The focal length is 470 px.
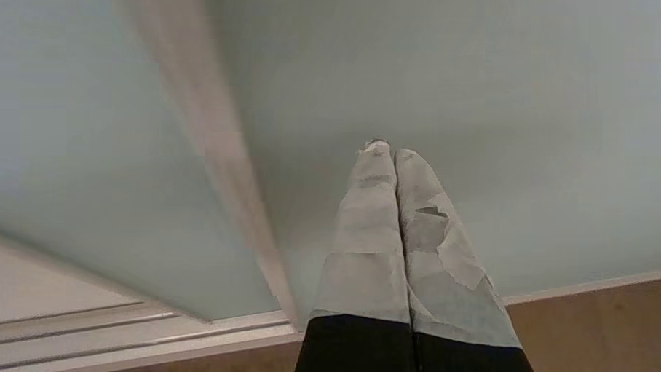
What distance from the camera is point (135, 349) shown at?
2.756 feet

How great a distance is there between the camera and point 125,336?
84.6 cm

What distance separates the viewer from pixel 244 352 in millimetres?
930

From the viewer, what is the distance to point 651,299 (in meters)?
1.059

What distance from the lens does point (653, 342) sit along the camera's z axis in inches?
40.00

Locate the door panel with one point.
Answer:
(534, 69)

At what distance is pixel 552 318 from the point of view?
1.018 metres

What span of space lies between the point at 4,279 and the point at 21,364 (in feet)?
0.499

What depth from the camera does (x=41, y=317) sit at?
0.841 m

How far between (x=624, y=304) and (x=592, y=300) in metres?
0.077

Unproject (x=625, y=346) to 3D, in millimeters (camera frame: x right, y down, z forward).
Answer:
(655, 357, 1007)

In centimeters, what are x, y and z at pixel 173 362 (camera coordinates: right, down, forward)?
(-30.1, 33.9, 90.9)

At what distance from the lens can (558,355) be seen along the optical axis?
98.6cm
